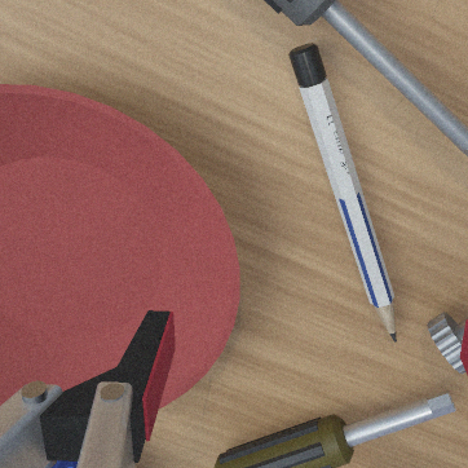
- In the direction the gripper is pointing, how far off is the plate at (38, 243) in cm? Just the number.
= 8.4
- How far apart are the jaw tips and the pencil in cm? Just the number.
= 8.1
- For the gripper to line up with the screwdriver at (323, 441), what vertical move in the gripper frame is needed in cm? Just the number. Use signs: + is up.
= -11.3
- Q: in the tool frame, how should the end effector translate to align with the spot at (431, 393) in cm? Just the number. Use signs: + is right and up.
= +5.9, -10.3
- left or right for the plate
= left
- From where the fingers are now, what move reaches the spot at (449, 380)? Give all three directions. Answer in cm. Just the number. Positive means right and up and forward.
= +6.7, -9.5, +9.0
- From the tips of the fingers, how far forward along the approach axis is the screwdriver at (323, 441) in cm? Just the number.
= 7.2
